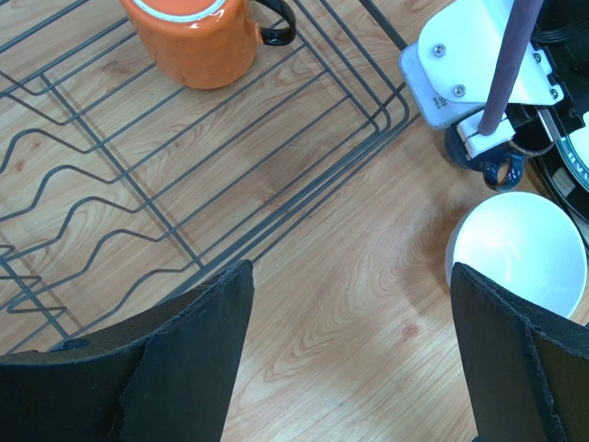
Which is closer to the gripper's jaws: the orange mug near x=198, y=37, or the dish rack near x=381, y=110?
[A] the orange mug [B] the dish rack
A
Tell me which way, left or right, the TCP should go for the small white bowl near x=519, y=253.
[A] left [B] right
B
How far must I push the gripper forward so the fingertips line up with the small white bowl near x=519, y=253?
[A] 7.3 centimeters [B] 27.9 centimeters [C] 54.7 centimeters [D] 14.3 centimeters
D
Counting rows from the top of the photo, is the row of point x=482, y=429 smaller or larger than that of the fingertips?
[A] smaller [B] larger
B
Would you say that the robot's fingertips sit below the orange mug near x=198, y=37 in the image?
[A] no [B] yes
B
